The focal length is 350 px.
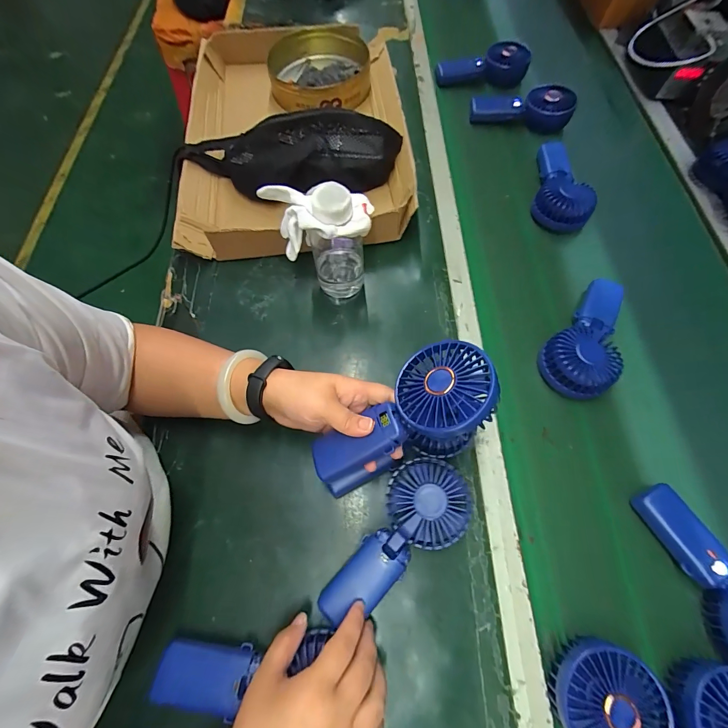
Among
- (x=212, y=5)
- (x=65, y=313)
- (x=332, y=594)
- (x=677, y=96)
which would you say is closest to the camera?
(x=65, y=313)

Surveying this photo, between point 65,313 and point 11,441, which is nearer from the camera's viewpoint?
point 11,441

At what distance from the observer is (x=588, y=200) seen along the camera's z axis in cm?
52.4

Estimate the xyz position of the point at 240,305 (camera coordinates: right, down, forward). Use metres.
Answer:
(-0.172, -0.082, 0.489)

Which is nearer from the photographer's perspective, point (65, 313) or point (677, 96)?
point (65, 313)

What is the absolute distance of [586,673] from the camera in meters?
0.298

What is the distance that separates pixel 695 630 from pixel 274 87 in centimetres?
93.5

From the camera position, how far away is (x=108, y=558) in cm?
22.4

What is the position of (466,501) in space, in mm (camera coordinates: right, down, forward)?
(99, 133, 340)

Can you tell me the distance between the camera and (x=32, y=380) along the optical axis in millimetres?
209

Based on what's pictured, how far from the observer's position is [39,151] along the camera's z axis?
4.969 feet

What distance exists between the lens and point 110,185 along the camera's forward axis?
1.453 m

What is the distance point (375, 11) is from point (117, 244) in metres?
1.260

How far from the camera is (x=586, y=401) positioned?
43.1cm

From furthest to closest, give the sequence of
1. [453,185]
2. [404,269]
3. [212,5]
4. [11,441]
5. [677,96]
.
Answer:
[212,5], [677,96], [453,185], [404,269], [11,441]

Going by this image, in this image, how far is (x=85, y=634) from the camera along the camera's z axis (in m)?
0.206

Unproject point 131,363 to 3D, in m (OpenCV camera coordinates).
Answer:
(-0.229, 0.000, 0.344)

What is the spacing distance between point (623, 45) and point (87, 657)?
3.984 feet

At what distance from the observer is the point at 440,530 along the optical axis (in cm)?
33.5

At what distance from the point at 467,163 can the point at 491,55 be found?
244 millimetres

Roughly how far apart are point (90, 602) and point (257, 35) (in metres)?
0.874

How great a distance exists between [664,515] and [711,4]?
93.6 centimetres

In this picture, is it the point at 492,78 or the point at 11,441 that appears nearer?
the point at 11,441
